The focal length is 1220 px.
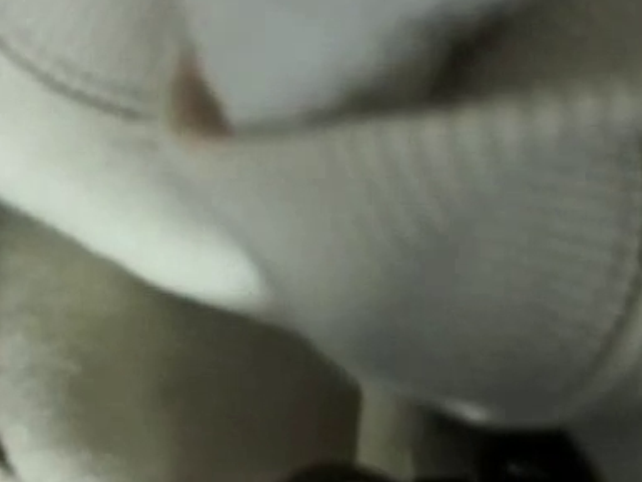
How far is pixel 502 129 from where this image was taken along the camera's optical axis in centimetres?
10.9

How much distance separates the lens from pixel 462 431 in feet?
0.45

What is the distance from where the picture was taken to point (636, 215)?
4.49 inches

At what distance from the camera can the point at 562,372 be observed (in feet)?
0.40

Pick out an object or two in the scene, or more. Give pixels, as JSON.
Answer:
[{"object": "beige sweatshirt", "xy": [454, 241]}]

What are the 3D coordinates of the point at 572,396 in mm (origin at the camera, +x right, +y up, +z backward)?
(25, -16, -122)

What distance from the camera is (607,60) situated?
0.359ft

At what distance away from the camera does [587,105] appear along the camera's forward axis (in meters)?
0.11

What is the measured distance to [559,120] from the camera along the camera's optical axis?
109 millimetres

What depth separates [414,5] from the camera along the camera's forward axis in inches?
4.22
